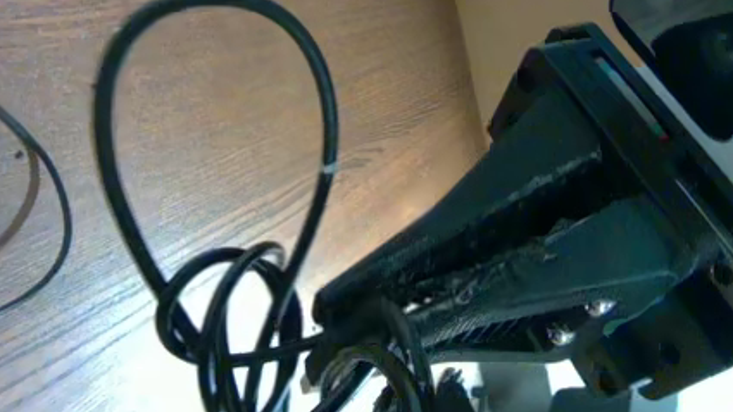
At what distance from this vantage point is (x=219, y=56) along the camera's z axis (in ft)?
1.437

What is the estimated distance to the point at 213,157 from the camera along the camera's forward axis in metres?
0.423

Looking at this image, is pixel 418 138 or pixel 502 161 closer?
pixel 502 161

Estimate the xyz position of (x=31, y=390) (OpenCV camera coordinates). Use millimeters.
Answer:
(-168, 94, 304)

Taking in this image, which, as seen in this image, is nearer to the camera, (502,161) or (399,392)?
(399,392)

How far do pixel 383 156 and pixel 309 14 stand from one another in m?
0.177

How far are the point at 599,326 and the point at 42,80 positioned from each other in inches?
12.34

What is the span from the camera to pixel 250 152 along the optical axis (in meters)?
0.458

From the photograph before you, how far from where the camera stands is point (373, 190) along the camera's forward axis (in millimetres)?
615

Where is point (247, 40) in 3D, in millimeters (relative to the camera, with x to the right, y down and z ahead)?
(-94, -133, 466)

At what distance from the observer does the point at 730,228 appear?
12.6 cm

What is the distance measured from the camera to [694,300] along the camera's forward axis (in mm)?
138

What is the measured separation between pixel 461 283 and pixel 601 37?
86mm

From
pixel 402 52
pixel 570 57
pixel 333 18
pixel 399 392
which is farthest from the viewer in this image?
pixel 402 52

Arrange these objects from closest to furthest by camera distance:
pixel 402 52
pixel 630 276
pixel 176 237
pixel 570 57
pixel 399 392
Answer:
pixel 399 392, pixel 630 276, pixel 570 57, pixel 176 237, pixel 402 52

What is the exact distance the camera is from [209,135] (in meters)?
0.422

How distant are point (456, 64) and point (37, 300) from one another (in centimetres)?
69.4

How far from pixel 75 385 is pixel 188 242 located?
4.39 inches

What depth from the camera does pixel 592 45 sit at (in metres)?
0.152

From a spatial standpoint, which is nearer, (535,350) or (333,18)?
(535,350)

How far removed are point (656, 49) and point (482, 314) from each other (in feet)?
0.224

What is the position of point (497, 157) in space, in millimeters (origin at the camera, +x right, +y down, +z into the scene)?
(32, -12, 135)

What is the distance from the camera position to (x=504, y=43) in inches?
34.37
